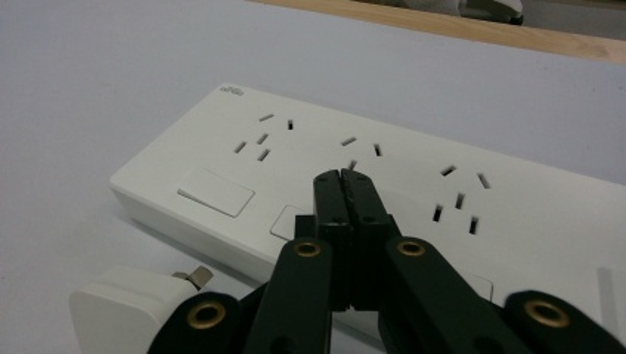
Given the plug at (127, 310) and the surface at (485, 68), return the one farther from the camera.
surface at (485, 68)
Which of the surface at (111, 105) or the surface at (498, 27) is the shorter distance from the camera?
surface at (111, 105)
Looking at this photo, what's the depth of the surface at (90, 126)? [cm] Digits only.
20.0
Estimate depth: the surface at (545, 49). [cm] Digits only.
28.3
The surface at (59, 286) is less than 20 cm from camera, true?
yep
